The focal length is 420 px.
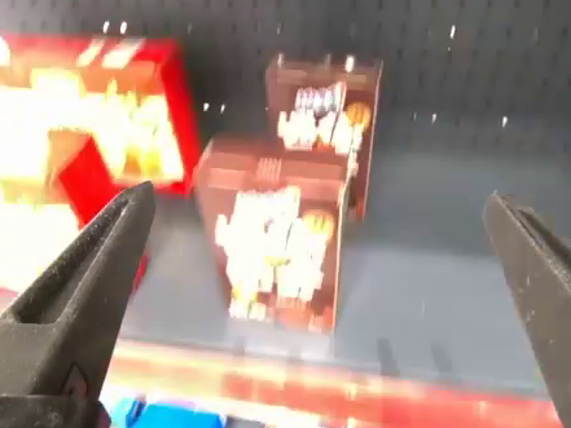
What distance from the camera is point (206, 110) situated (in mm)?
503

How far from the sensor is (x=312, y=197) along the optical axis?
0.253 metres

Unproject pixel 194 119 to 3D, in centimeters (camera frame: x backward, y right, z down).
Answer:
(-51.4, -10.9, -11.4)

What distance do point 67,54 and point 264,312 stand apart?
11.84 inches

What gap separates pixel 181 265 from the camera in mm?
402

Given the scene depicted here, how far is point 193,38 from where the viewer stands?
1.471 feet

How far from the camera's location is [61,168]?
0.298 meters

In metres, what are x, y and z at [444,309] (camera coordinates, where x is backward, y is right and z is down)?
(-0.354, 0.135, 0.081)

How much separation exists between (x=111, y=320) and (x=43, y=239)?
0.906 feet

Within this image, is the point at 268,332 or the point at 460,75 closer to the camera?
the point at 268,332

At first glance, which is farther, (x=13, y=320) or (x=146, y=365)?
(x=146, y=365)

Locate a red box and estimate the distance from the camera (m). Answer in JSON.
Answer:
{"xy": [93, 117], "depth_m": 0.422}

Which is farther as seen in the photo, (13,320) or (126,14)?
(126,14)

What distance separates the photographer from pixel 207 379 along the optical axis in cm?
33.5

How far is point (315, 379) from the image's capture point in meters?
0.318

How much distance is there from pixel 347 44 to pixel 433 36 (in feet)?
0.262

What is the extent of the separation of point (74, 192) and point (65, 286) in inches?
9.62

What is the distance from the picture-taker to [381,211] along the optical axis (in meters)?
0.438
